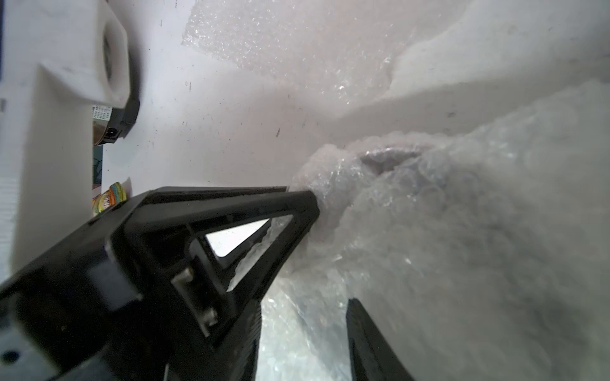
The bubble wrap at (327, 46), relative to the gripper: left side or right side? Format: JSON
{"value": "right"}
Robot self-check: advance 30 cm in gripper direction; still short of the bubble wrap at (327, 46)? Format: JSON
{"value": false}
